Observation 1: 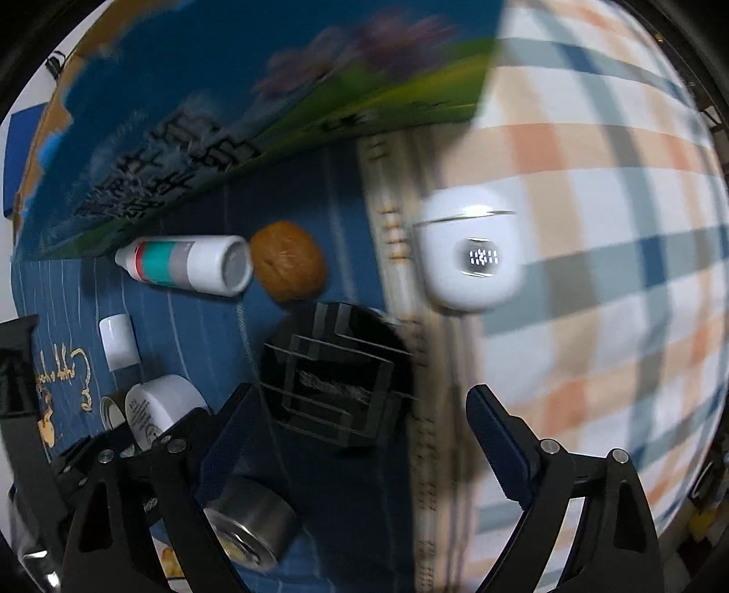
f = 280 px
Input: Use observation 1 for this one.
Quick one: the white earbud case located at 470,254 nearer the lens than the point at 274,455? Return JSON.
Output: {"value": true}
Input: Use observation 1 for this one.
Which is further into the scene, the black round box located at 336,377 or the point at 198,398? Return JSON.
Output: {"value": "point at 198,398"}
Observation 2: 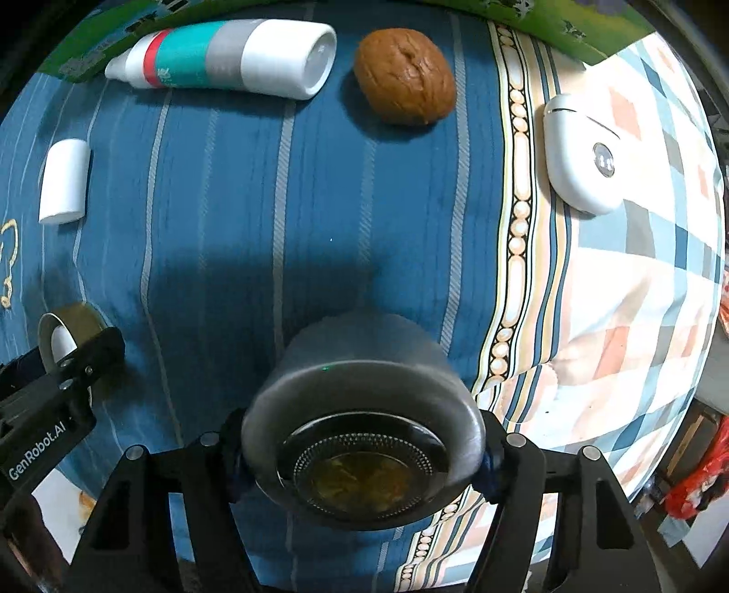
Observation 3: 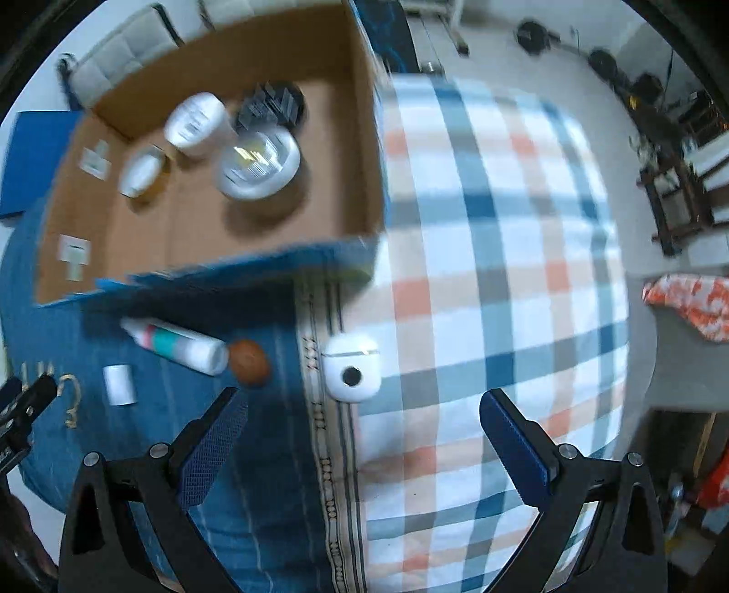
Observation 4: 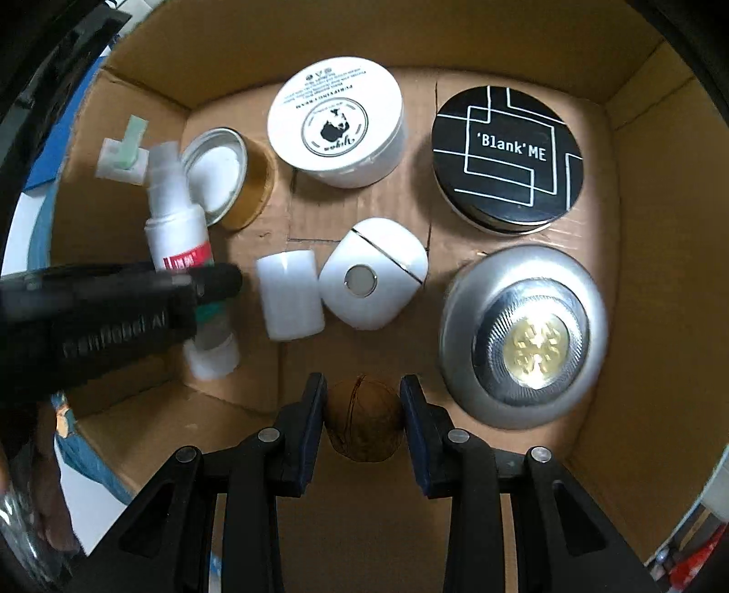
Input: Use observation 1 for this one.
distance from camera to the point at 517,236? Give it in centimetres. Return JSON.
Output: {"value_cm": 11.6}
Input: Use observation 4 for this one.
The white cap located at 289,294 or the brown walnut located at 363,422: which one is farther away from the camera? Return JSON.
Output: {"value": "white cap"}
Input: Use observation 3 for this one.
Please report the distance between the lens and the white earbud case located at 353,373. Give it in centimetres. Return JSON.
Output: {"value_cm": 20.3}
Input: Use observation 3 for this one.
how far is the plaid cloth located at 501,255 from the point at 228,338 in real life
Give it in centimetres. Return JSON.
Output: {"value_cm": 24.5}
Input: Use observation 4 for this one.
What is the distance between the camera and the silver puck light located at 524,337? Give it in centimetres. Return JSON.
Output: {"value_cm": 7.7}
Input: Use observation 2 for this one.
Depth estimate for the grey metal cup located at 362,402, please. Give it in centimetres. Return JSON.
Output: {"value_cm": 6.5}
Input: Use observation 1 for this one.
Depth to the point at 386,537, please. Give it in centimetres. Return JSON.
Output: {"value_cm": 14.9}
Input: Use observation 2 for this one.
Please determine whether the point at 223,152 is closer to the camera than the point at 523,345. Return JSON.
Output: {"value": true}
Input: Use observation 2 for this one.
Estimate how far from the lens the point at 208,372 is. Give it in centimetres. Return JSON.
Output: {"value_cm": 10.7}
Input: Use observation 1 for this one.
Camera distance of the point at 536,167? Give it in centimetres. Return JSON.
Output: {"value_cm": 10.8}
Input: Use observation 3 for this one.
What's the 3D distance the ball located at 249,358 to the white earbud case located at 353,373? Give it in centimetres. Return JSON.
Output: {"value_cm": 8.0}
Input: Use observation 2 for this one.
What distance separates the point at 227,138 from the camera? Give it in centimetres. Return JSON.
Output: {"value_cm": 8.4}
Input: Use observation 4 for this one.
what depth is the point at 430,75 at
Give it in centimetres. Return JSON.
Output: {"value_cm": 11.6}
